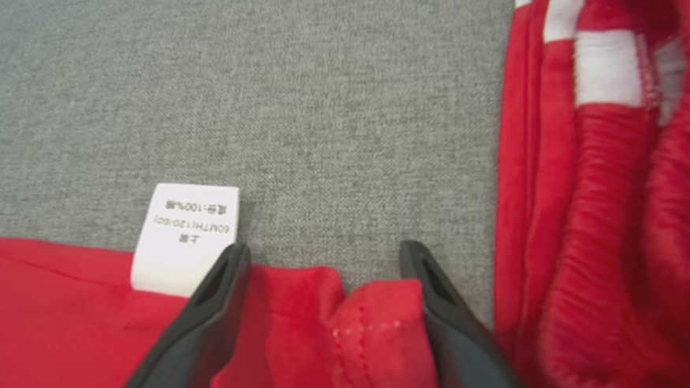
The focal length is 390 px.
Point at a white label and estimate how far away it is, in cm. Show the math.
Pixel: (187, 233)
Edges: (177, 294), (193, 185)
Size in the image = sqrt((193 - 177)**2 + (294 - 185)**2) = 110 px
Physical size ~ 3.2 cm
Depth = focal length * physical size / size in the image = 390 * 3.2 / 110 = 11.3 cm
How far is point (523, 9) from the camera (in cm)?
10.9
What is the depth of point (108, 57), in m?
0.15
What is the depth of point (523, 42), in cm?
10.6
